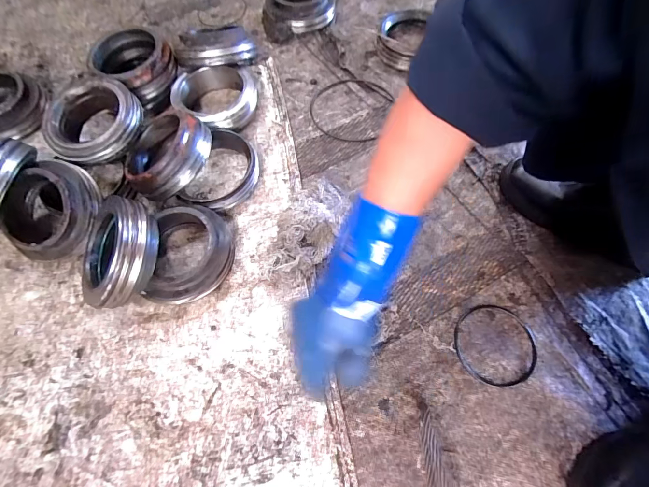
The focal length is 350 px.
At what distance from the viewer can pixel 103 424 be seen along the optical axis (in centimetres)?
46.1

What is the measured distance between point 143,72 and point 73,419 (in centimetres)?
56.3

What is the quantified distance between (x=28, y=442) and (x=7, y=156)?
1.342 ft

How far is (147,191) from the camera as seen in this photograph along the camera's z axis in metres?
0.552

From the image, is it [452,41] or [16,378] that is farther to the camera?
[16,378]

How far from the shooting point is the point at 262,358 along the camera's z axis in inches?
19.40

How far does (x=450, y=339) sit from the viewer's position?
493 millimetres

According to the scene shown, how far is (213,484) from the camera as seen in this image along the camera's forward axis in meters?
0.423

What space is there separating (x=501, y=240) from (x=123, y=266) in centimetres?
55.2

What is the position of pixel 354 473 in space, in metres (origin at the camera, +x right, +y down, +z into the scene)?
(0.037, 0.283, 0.427)

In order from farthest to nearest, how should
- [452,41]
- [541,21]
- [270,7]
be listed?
[270,7] > [452,41] > [541,21]

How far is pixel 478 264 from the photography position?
0.538m

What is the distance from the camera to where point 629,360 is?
18.53 inches

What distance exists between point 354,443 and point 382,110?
0.564m

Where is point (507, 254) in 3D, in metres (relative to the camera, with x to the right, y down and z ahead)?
(0.286, 0.018, 0.542)

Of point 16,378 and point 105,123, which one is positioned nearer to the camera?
point 16,378

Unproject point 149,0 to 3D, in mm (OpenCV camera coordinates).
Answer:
(-432, -601, 856)

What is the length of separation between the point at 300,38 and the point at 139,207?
0.526 m

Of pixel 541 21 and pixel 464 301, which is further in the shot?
pixel 464 301

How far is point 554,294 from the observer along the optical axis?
0.515 metres

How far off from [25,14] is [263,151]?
780 millimetres

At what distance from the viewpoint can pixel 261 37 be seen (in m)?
0.776

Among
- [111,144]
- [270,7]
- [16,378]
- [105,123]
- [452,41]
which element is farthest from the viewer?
[270,7]
